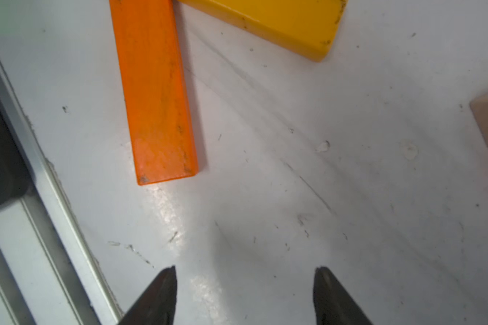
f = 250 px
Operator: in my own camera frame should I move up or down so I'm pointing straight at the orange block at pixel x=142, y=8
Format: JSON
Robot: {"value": "up"}
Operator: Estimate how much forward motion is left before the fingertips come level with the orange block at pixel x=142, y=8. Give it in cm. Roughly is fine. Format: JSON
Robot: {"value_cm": 7}
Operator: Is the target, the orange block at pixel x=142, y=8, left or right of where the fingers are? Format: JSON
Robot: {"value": "left"}
